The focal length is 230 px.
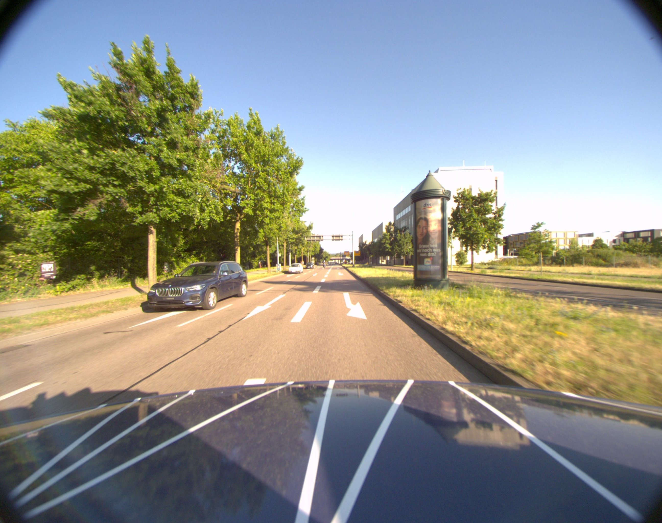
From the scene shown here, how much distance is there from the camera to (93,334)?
20.6ft

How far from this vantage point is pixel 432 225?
9.88 meters

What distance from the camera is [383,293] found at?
10.2m

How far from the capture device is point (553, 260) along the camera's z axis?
48.1 metres

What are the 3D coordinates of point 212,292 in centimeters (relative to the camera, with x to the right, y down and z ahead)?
(-442, 104, 860)

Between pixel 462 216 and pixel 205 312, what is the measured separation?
30753mm

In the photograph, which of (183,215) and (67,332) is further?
(183,215)

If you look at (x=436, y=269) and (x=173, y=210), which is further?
(x=173, y=210)

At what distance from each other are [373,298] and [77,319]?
1037 centimetres

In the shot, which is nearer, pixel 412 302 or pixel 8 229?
pixel 412 302

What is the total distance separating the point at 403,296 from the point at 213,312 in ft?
22.8

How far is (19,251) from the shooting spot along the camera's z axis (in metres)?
10.7

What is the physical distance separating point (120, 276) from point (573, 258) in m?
66.8

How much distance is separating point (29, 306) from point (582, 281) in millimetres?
30076

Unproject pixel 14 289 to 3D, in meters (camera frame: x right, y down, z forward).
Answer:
(-13.27, 1.08, 9.71)

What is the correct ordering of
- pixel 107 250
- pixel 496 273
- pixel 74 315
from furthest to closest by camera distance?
1. pixel 496 273
2. pixel 107 250
3. pixel 74 315

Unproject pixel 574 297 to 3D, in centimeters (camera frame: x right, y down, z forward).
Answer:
(1053, 146, 1011)

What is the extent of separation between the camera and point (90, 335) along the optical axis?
615 centimetres

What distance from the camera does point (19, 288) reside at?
9.94 meters

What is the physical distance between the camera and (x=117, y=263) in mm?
15636

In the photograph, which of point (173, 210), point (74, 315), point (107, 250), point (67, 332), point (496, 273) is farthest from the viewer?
point (496, 273)

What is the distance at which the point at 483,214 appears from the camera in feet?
98.2

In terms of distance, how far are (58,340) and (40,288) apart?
8756 millimetres
